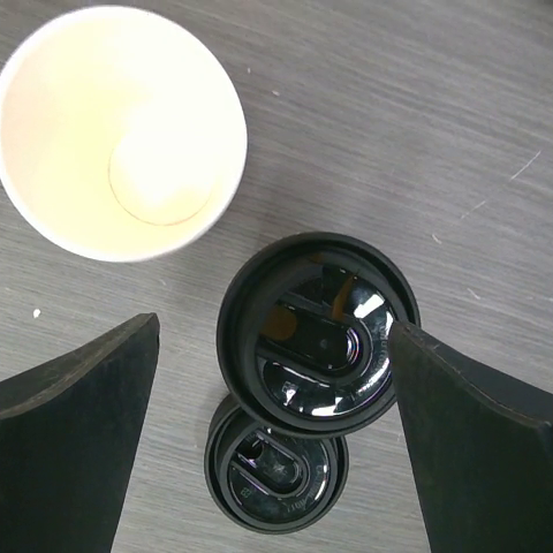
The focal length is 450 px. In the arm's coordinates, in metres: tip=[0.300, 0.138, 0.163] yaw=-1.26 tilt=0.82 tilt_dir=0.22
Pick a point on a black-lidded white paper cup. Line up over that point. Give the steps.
Black-lidded white paper cup: pixel (315, 334)
Spot straight below the gripper: (265, 318)
Gap right in the image ≈ 0.020 m
Gap up in the image ≈ -0.006 m
Image right, in the arm's axes = (cos(yaw), sin(yaw)) = (cos(-1.26), sin(-1.26)) = (0.306, -0.952)
Image up, in the arm's axes = (-sin(yaw), cos(yaw)) = (0.952, 0.306)
Move = gap right * image right + gap up * image up = 0.020 * (0.306, -0.952) + (-0.006) * (0.952, 0.306) = (0.000, -0.021) m
Goal = tip + move = (0.300, 0.138) + (0.000, -0.021) = (0.300, 0.117) m
Length of the move = sqrt(0.000^2 + (-0.021)^2) = 0.021 m
Lined up to begin with (within 0.02 m)? 0.021 >= 0.02, so no
